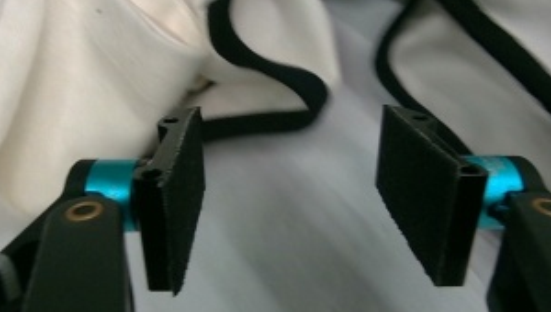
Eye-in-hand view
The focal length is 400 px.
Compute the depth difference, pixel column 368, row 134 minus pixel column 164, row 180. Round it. by 2 inches
